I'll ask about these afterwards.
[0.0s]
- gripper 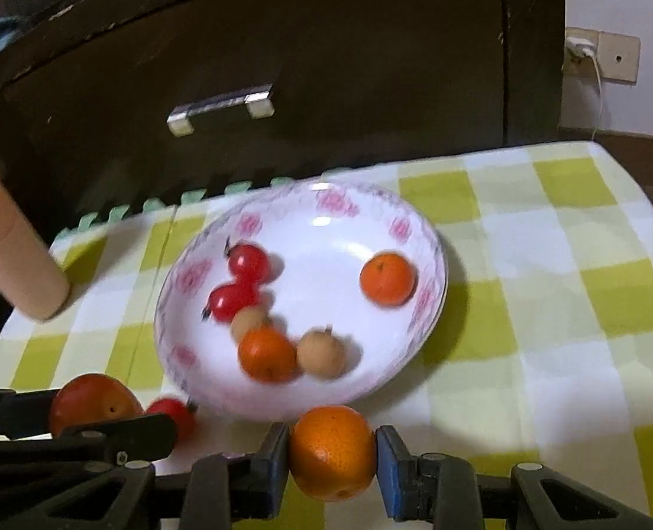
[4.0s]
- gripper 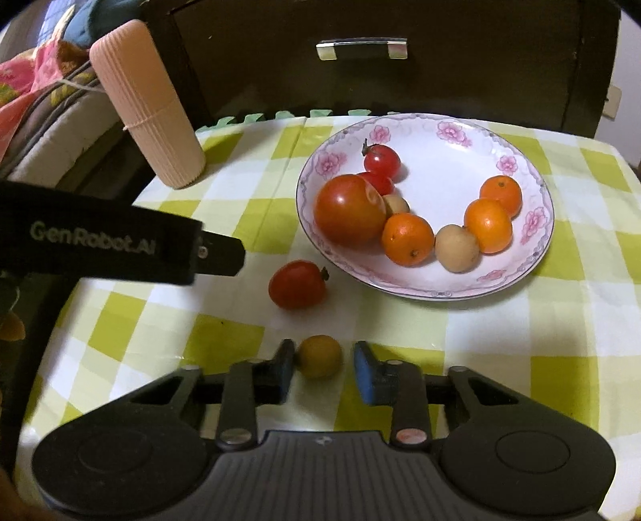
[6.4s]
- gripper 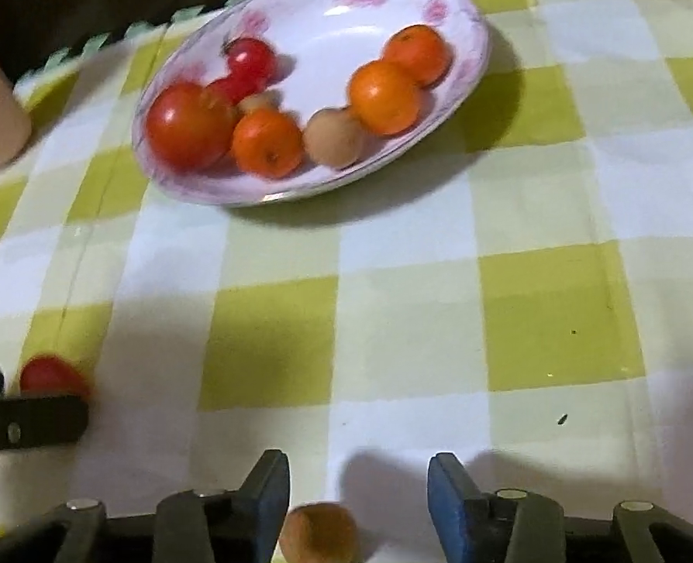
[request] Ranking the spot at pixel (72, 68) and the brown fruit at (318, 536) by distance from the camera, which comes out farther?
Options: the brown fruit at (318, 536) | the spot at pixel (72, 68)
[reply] the spot at pixel (72, 68)
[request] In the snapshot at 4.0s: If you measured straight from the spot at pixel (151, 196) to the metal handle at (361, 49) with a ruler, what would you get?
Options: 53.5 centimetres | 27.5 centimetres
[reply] 27.5 centimetres
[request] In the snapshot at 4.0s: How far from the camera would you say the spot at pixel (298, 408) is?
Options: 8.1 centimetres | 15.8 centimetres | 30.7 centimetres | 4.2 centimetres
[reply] 15.8 centimetres
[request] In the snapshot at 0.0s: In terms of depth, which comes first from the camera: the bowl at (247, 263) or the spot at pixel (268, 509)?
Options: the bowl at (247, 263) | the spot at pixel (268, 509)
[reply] the spot at pixel (268, 509)
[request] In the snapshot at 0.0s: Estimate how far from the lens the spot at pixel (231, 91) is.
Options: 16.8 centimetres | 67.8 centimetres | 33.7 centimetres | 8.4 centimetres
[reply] 33.7 centimetres
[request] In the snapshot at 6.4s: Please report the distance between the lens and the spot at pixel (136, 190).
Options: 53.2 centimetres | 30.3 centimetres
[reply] 30.3 centimetres
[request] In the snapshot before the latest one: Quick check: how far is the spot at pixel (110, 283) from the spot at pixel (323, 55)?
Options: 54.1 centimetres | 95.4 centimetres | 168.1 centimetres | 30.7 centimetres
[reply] 30.7 centimetres
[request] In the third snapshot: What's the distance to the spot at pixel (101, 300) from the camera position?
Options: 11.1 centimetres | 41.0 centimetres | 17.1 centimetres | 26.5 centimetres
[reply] 26.5 centimetres
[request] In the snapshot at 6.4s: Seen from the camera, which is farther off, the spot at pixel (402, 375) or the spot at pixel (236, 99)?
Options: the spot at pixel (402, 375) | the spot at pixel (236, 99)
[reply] the spot at pixel (236, 99)
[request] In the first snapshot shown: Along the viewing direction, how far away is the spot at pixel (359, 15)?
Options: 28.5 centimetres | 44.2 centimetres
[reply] 28.5 centimetres
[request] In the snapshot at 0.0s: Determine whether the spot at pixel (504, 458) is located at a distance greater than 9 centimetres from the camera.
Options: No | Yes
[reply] Yes
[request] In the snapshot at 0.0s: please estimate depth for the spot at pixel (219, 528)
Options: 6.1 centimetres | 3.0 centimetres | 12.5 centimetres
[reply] 6.1 centimetres
